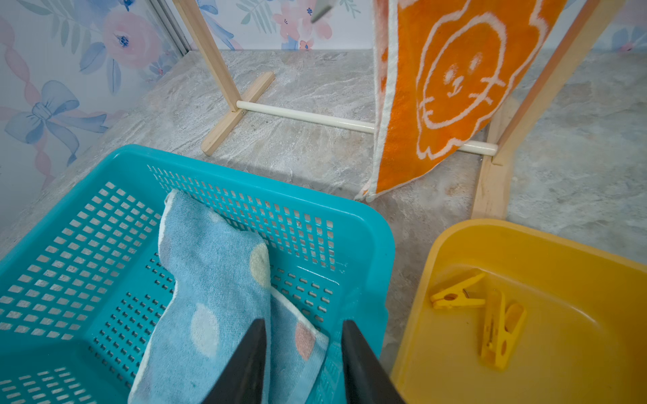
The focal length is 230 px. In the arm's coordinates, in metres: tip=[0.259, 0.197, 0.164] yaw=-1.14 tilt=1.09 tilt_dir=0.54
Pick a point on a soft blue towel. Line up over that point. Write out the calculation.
Soft blue towel: pixel (216, 258)
Spot straight below the gripper: (343, 355)
Gap right in the image ≈ -0.114 m
Gap up in the image ≈ 0.073 m
Image right, in the arm's axes = (cos(yaw), sin(yaw)) = (cos(-1.14), sin(-1.14)) = (0.418, -0.909)
Image up, in the arm's axes = (-sin(yaw), cos(yaw)) = (0.909, 0.418)
Move = gap right × image right + gap up × image up = -0.114 × (0.418, -0.909) + 0.073 × (0.909, 0.418) = (0.019, 0.134) m
Goal = tip + move = (0.259, 0.197) + (0.019, 0.134) = (0.278, 0.331) m
Length of the move = √(0.019² + 0.134²) = 0.135 m
Lined up before moving (within 0.02 m)? 0.135 ≥ 0.02, so no
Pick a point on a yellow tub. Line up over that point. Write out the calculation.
Yellow tub: pixel (578, 359)
Spot straight below the gripper: (343, 355)
Gap right in the image ≈ 0.187 m
Gap up in the image ≈ -0.003 m
Image right, in the arm's axes = (cos(yaw), sin(yaw)) = (cos(-1.14), sin(-1.14)) = (0.418, -0.909)
Image up, in the arm's axes = (-sin(yaw), cos(yaw)) = (0.909, 0.418)
Move = gap right × image right + gap up × image up = 0.187 × (0.418, -0.909) + (-0.003) × (0.909, 0.418) = (0.075, -0.171) m
Goal = tip + move = (0.259, 0.197) + (0.075, -0.171) = (0.334, 0.026) m
Length of the move = √(0.075² + (-0.171)²) = 0.187 m
Lined up before moving (within 0.02 m)? 0.187 ≥ 0.02, so no
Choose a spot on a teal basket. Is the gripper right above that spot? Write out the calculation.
Teal basket: pixel (86, 293)
Spot straight below the gripper: (343, 355)
Gap right in the image ≈ -0.310 m
Gap up in the image ≈ 0.061 m
Image right, in the arm's axes = (cos(yaw), sin(yaw)) = (cos(-1.14), sin(-1.14)) = (0.418, -0.909)
Image up, in the arm's axes = (-sin(yaw), cos(yaw)) = (0.909, 0.418)
Move = gap right × image right + gap up × image up = -0.310 × (0.418, -0.909) + 0.061 × (0.909, 0.418) = (-0.074, 0.307) m
Goal = tip + move = (0.259, 0.197) + (-0.074, 0.307) = (0.185, 0.504) m
Length of the move = √((-0.074)² + 0.307²) = 0.316 m
Lined up (within 0.02 m)? 0.316 ≥ 0.02, so no
